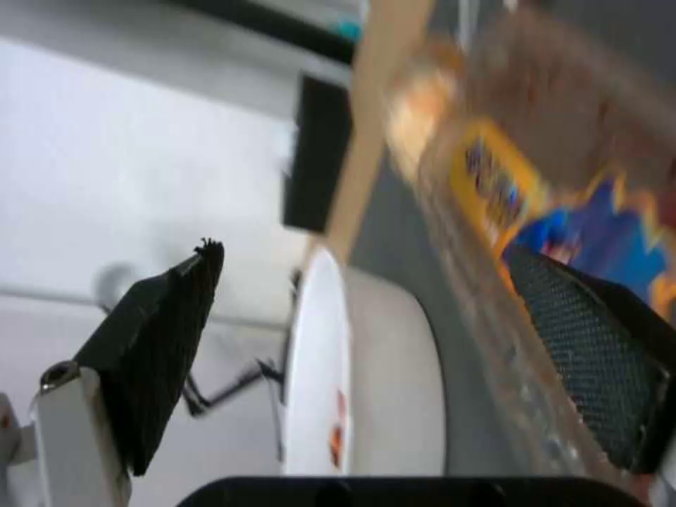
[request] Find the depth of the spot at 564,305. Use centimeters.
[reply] Around 9.3 cm
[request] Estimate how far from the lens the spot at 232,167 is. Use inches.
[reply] Around 29.0 in
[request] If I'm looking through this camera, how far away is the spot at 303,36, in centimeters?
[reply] Around 75.4 cm
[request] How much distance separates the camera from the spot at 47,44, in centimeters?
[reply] Around 55.6 cm
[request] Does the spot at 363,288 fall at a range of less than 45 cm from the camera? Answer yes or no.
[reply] Yes
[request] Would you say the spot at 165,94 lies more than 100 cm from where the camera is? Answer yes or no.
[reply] No
